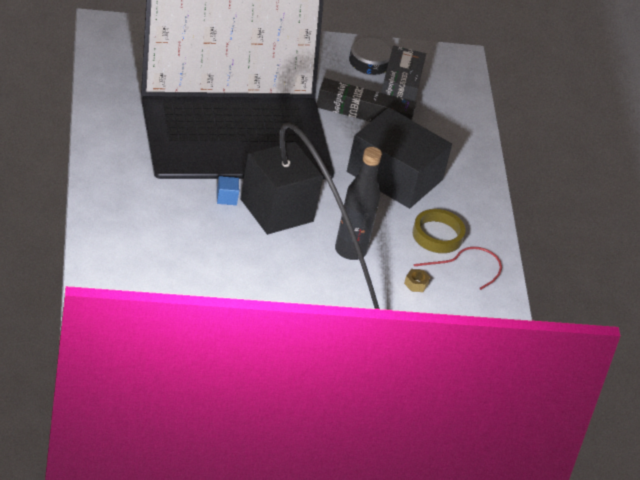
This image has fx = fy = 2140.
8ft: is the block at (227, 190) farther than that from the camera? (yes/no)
yes
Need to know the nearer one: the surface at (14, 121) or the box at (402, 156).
the box at (402, 156)
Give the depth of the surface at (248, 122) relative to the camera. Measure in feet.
~13.4ft
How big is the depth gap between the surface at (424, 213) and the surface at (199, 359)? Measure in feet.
~2.1ft
